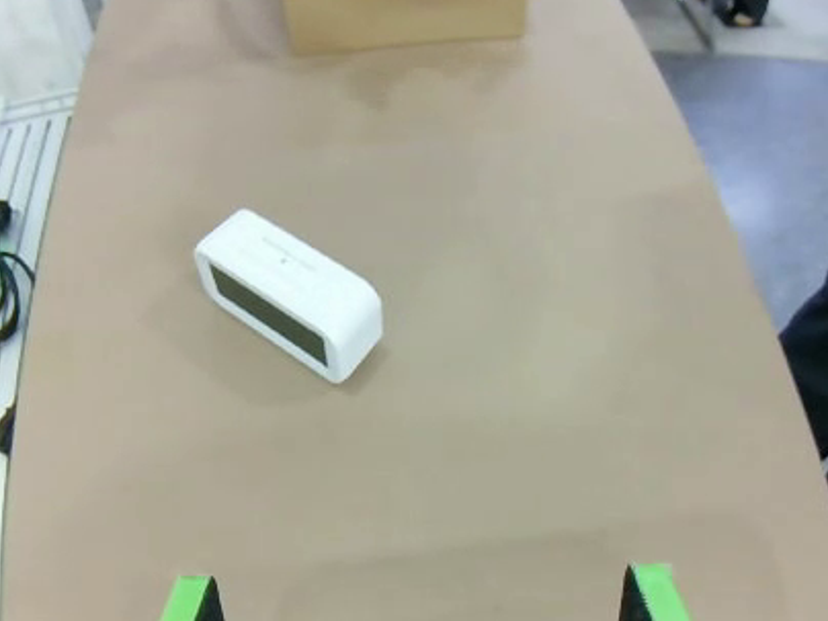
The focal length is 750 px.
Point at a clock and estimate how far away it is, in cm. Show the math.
Pixel: (290, 296)
Endpoints: (208, 235), (372, 348)
Size in pixels = sqrt((372 - 208)^2 + (348 - 235)^2) = 199 px
Physical size ≈ 14.0 cm
Depth = focal length * physical size / size in pixels = 750 * 14.0 / 199 = 52.8 cm
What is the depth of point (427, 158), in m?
0.634
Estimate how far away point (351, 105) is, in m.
0.668
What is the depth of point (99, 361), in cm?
54.2
